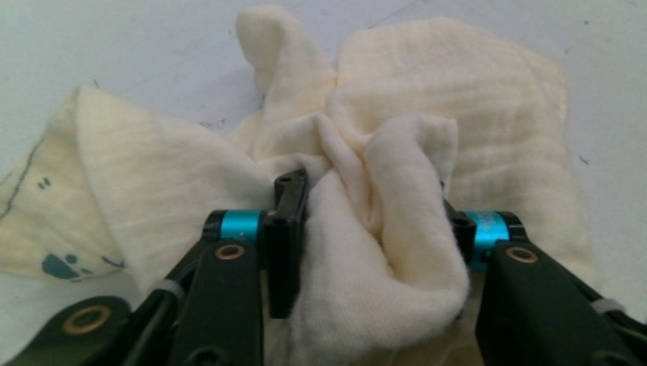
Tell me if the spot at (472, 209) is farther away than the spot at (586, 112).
no

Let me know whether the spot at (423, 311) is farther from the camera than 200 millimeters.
no

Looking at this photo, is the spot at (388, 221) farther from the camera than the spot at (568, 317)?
yes

